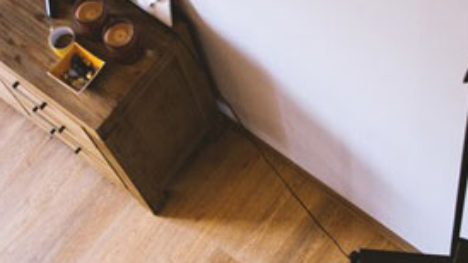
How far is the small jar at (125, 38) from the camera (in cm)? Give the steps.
Edges: (123, 19), (123, 63)
Real span ≈ 14.3 cm
Span in the image = 63 - 19 = 44 px
Focal length ≈ 700 px
Depth = focal length * real span / span in the image = 700 * 14.3 / 44 = 227.5 cm
